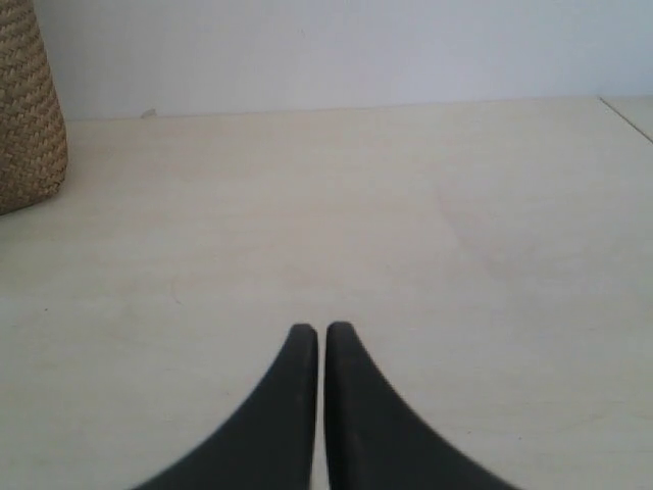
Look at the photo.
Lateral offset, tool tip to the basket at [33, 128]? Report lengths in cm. 25.9 centimetres to the left
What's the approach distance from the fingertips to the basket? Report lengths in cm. ~36.1 centimetres
